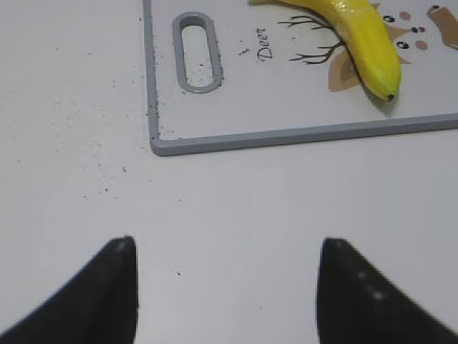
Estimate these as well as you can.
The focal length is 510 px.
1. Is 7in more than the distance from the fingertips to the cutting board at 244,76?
No
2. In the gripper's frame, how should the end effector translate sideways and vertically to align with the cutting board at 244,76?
Right 0.8in, down 1.3in
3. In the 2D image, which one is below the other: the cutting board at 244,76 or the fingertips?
The fingertips
